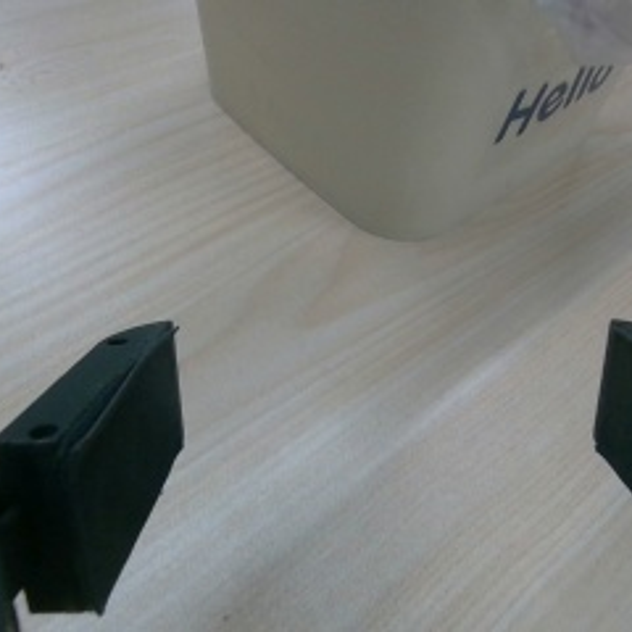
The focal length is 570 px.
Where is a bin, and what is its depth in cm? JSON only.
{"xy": [383, 119], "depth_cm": 18.0}
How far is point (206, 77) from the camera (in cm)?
27.1
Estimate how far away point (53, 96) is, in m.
0.252
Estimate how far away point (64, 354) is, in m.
0.178
